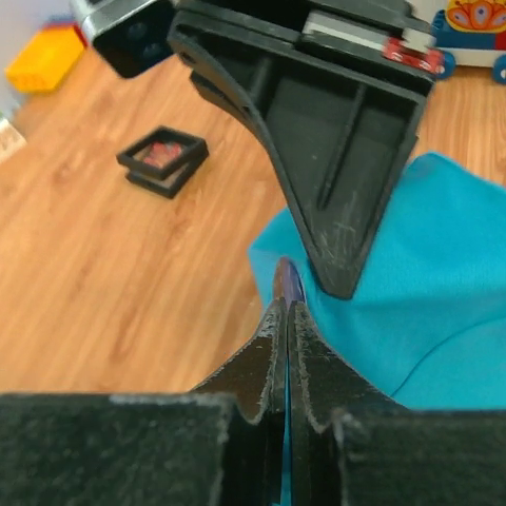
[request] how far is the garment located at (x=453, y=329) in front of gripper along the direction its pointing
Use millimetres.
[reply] 20
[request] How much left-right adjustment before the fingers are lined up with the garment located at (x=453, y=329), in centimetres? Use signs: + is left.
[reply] -7.1
